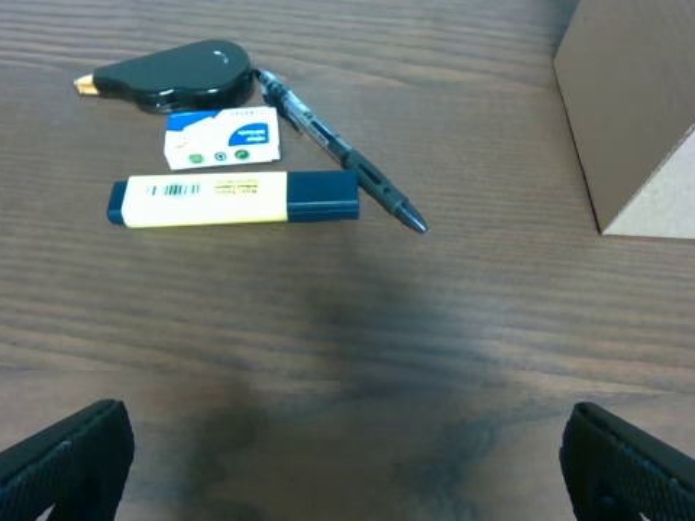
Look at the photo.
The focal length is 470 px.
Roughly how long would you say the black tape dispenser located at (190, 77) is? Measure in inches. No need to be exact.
4 in.
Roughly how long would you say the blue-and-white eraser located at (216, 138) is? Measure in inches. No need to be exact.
2 in.
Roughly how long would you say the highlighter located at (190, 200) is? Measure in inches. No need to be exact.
5 in.
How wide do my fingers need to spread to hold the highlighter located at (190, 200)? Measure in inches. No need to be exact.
1 in.
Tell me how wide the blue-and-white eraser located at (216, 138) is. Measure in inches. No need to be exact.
1 in.
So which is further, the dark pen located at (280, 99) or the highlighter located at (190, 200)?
The dark pen.
